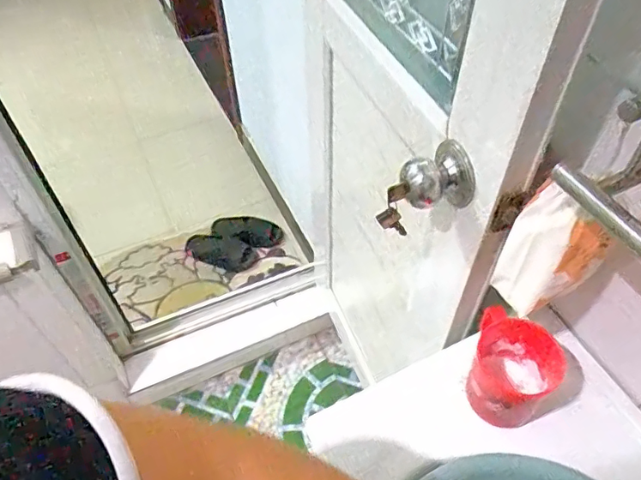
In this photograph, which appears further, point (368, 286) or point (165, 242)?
point (165, 242)

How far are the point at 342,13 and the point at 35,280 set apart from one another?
0.768 metres

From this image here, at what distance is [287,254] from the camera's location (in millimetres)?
1701

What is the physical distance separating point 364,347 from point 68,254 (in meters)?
0.784

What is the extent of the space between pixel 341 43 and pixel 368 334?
75.8 cm

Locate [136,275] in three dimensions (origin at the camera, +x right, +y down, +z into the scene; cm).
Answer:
(-59.5, 11.5, 165.5)

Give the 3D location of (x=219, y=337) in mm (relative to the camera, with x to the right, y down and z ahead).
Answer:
(-271, 261, 1374)

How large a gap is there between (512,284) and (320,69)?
0.830 m

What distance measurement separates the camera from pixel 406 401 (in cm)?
62.1

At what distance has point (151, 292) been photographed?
165.5cm

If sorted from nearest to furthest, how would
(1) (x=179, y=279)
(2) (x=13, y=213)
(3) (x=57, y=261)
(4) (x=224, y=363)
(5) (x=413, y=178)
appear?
(5) (x=413, y=178), (2) (x=13, y=213), (3) (x=57, y=261), (4) (x=224, y=363), (1) (x=179, y=279)

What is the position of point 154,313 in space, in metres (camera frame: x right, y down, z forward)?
(-0.527, 0.233, 1.633)

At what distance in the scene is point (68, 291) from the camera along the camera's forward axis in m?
1.065

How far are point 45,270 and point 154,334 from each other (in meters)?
0.400

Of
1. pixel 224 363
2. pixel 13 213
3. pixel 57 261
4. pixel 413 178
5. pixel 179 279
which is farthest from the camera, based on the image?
pixel 179 279

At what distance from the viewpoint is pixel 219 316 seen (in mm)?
1393

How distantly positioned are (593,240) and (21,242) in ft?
3.020

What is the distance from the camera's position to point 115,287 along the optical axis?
1642 mm

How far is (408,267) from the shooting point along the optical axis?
1389 millimetres

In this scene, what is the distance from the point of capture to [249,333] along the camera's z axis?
1385mm

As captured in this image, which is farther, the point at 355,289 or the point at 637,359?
the point at 355,289

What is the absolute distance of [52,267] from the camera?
3.329 feet
